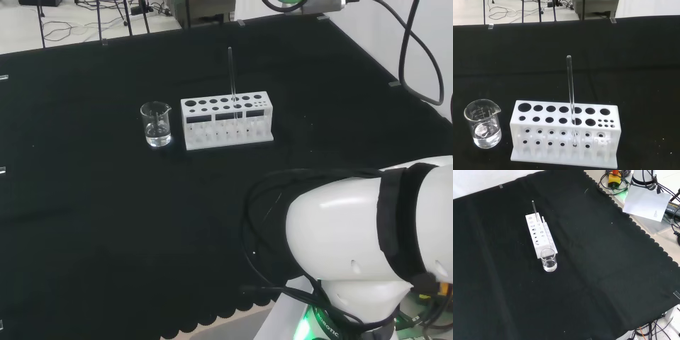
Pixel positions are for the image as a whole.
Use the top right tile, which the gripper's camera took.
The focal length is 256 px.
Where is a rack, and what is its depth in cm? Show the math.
Position in the image: (564, 137)
Edge pixels: (509, 122), (620, 131)
Size in the image = sqrt((620 - 509)^2 + (131 - 122)^2) = 111 px
Actual size ≈ 22.6 cm
Depth = focal length * actual size / size in the image = 256 * 22.6 / 111 = 52.1 cm
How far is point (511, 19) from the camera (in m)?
2.64
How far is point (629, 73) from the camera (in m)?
0.79
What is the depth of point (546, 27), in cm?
102.1
